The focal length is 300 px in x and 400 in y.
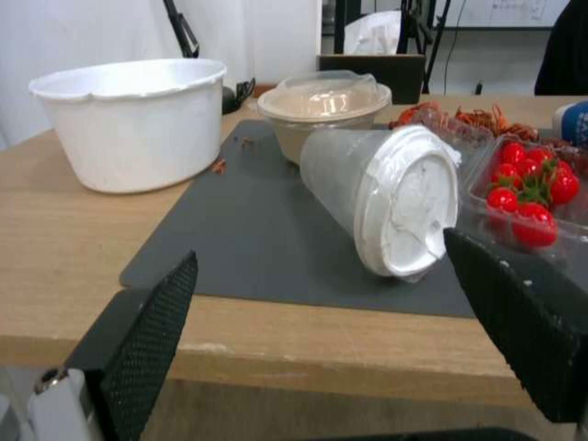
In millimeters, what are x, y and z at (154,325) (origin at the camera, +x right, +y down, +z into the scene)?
(-41, 23, 88)

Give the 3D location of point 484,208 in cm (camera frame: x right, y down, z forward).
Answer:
(17.0, -1.0, 26.3)

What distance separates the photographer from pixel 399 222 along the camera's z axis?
20.3 cm

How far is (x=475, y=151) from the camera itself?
38.1 centimetres

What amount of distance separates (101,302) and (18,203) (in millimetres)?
225

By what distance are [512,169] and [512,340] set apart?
1.023 ft

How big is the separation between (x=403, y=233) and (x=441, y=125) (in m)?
0.28

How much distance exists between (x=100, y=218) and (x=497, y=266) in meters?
0.37

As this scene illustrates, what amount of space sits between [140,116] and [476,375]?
1.134ft

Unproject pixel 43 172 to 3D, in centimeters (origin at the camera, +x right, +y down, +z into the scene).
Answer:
(-35.6, -5.5, 41.9)

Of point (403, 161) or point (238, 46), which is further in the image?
point (238, 46)

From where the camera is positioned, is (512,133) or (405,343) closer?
(405,343)

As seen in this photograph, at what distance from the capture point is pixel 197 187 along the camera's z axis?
37.6cm

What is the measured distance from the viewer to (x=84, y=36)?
2.460 ft

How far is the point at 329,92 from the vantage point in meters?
0.37

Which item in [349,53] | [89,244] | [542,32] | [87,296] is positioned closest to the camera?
[87,296]

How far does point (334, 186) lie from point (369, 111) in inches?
5.95

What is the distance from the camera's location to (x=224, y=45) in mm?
737

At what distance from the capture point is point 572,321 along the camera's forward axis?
0.06m

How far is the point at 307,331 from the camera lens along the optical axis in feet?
0.69

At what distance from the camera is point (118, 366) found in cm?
7.2

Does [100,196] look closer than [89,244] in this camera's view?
No

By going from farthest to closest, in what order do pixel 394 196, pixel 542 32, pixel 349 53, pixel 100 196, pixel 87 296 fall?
1. pixel 542 32
2. pixel 349 53
3. pixel 100 196
4. pixel 87 296
5. pixel 394 196
